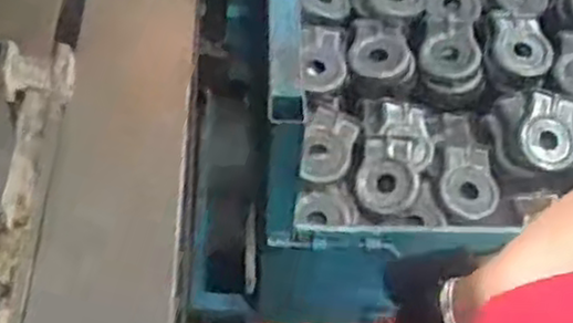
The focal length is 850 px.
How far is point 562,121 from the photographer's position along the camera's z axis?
3.907 ft

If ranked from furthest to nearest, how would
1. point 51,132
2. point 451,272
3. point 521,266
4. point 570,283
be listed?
point 51,132, point 451,272, point 521,266, point 570,283

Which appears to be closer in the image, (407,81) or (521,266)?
(521,266)

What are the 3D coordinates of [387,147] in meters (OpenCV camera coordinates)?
(0.145, -0.020, 1.207)

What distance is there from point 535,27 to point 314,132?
0.363m

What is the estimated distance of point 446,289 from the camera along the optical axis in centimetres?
57.3

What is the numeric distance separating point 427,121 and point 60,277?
68.2cm

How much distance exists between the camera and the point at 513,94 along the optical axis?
1245 millimetres

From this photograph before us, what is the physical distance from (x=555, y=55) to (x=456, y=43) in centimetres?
14.6

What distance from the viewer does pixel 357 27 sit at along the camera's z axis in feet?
4.297

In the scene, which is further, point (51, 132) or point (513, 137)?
point (513, 137)

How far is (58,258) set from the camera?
0.754m

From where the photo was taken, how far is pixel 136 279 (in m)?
0.805

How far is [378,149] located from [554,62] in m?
0.294

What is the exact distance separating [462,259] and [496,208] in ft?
2.062

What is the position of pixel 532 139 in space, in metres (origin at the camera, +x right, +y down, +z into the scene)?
(0.351, -0.031, 1.200)

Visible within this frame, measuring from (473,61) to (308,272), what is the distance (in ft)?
1.344

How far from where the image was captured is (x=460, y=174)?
121.9 centimetres

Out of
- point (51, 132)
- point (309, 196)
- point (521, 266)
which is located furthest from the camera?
point (309, 196)

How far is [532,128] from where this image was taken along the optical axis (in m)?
1.196

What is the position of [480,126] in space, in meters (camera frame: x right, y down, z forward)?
(0.289, -0.052, 1.254)

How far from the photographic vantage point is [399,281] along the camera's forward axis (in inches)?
23.96

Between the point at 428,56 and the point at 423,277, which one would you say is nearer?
the point at 423,277
